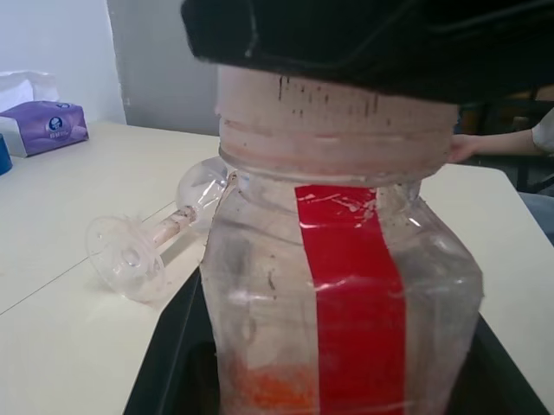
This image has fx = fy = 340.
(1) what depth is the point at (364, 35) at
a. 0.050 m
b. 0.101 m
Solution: a.
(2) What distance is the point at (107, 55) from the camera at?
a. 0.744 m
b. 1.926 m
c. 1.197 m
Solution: a.
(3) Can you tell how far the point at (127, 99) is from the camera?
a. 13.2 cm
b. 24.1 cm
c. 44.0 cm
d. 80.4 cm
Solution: d.
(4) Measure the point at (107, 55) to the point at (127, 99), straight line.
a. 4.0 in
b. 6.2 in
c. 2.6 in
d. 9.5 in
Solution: a.
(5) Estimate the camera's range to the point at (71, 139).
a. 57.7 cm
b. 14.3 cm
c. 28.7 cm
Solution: a.
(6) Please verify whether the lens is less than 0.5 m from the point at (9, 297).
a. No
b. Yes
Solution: b.
